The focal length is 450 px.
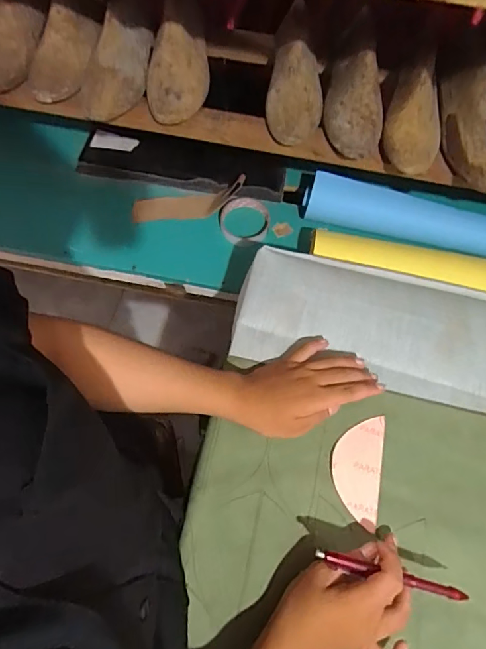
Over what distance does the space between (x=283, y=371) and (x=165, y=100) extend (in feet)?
1.223

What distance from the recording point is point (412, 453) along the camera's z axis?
49.9 centimetres

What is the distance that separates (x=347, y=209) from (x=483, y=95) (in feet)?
0.847

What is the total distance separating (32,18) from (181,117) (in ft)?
0.855

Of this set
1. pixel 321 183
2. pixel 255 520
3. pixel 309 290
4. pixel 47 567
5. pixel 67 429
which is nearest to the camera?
pixel 47 567

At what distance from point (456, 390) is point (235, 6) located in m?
0.645

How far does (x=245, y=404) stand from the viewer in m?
0.463

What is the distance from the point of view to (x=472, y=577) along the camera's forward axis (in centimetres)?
46.2

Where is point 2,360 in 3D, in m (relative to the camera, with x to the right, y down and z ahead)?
(-0.128, 0.018, 0.248)

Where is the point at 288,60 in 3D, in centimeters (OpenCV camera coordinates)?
(5.8, -33.9, 55.1)

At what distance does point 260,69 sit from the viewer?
665 mm

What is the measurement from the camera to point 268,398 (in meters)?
0.465

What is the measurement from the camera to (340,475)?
48.4 cm

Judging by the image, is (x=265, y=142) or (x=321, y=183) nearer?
(x=265, y=142)

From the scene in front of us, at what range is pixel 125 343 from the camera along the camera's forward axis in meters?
0.422

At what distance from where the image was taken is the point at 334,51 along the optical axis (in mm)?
649

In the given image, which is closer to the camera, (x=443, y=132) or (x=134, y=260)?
(x=443, y=132)

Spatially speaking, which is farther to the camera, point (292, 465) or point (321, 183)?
point (321, 183)

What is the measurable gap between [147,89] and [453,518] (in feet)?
2.012

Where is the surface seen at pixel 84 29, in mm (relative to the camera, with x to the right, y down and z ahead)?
(-217, -402, 587)

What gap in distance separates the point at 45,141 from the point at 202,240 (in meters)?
0.382

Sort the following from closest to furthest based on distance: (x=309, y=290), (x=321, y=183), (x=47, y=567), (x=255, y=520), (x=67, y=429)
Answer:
(x=47, y=567), (x=67, y=429), (x=255, y=520), (x=309, y=290), (x=321, y=183)

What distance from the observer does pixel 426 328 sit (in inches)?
21.06
